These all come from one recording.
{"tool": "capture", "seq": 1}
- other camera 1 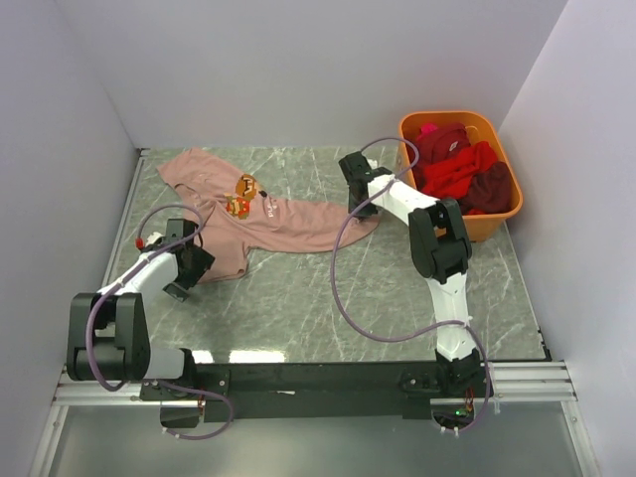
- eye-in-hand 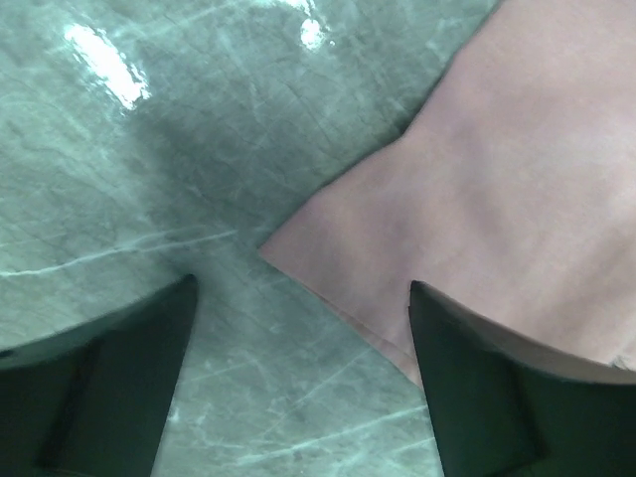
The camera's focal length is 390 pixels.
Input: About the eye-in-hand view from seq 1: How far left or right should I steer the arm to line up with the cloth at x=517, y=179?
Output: 8 centimeters to the right
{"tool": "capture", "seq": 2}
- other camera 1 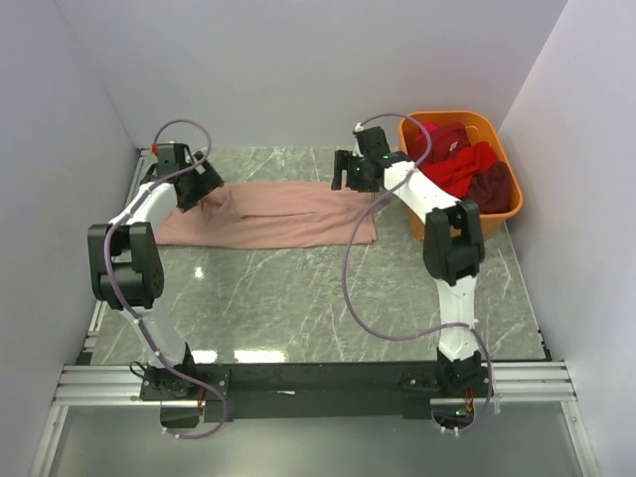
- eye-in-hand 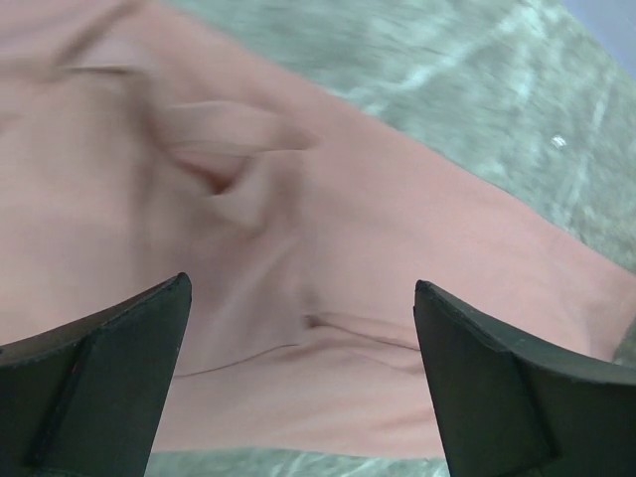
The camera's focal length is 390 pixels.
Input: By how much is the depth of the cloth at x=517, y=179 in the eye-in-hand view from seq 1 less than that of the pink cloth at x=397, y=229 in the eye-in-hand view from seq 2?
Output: 13 centimeters
